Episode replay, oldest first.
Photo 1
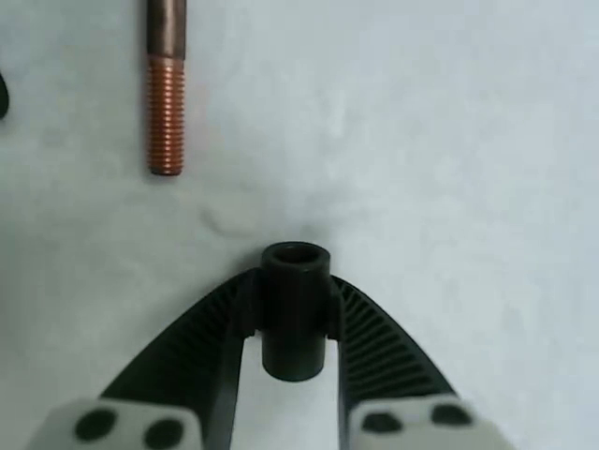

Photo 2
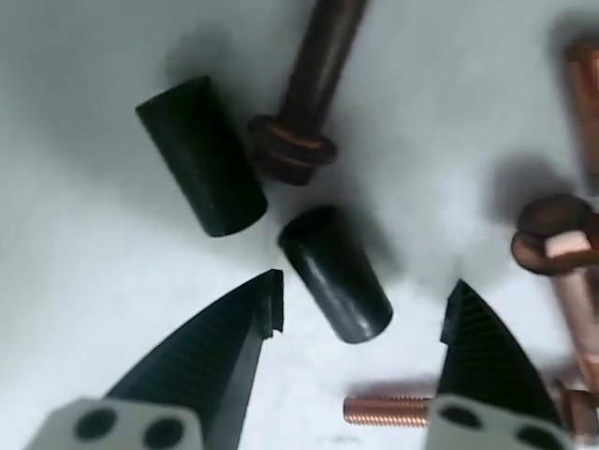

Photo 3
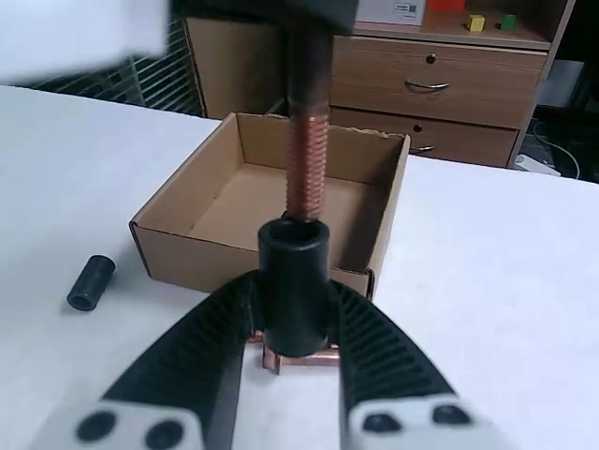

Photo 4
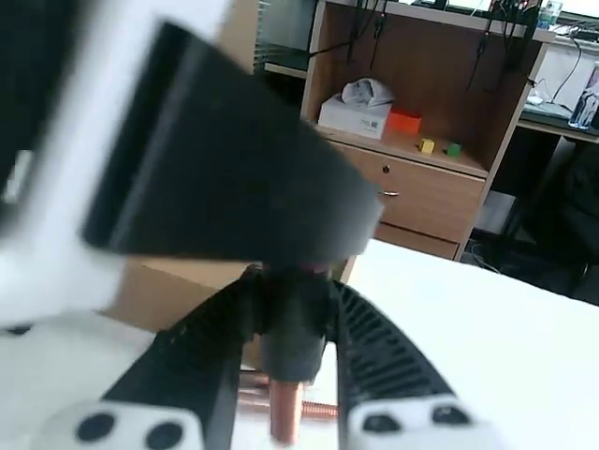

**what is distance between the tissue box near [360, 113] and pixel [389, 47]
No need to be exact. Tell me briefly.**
Roughly 29 cm in a straight line.

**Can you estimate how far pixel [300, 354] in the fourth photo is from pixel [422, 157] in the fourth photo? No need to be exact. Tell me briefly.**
Around 118 cm.

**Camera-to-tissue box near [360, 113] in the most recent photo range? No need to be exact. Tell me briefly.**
Roughly 132 cm.

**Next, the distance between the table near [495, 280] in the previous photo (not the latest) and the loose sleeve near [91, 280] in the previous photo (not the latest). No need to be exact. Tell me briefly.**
roughly 27 cm

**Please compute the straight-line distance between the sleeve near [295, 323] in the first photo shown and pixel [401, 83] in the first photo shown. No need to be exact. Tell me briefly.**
My estimate is 7 cm.

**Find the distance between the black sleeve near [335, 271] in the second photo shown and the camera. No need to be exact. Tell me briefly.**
Looks like 11 cm.

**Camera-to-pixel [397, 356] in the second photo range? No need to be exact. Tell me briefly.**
The depth is 14 cm.

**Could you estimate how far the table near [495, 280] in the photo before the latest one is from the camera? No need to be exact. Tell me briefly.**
Approximately 30 cm.

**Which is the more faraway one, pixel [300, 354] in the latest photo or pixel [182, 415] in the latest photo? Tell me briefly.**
Pixel [300, 354] in the latest photo is farther.

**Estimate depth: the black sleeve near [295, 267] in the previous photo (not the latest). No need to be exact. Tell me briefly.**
Roughly 12 cm.

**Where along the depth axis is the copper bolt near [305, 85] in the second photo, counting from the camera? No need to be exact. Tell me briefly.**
About 9 cm.

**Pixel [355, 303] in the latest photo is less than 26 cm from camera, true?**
yes

